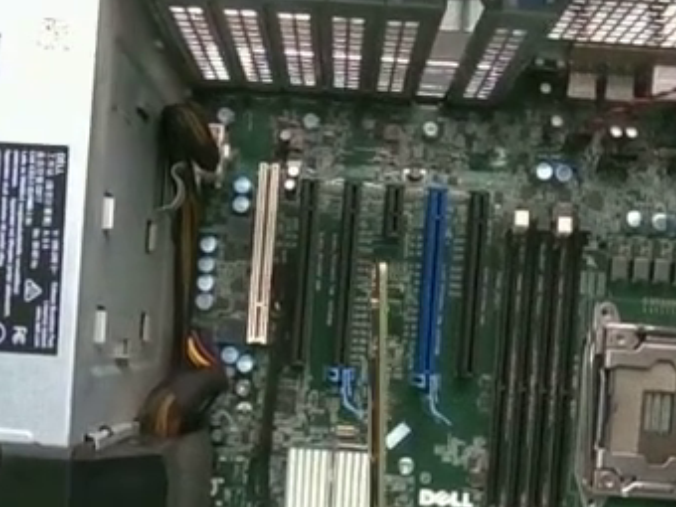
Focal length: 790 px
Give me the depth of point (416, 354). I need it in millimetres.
377 mm
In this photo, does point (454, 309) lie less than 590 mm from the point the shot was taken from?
yep
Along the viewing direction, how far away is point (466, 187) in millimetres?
390 mm
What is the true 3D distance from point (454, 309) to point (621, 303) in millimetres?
82 mm
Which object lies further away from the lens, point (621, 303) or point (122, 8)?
point (621, 303)
